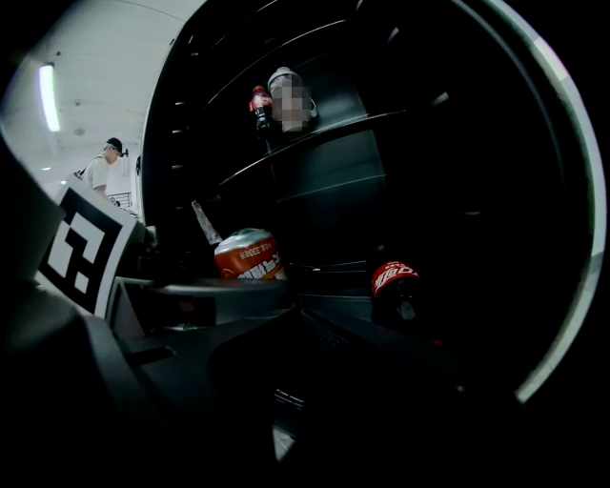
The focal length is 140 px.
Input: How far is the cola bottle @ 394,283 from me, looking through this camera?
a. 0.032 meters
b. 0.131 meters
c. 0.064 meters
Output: b
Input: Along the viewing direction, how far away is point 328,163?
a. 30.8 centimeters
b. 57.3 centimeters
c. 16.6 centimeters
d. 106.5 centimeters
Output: a
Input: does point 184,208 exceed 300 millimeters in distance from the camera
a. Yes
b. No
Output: b
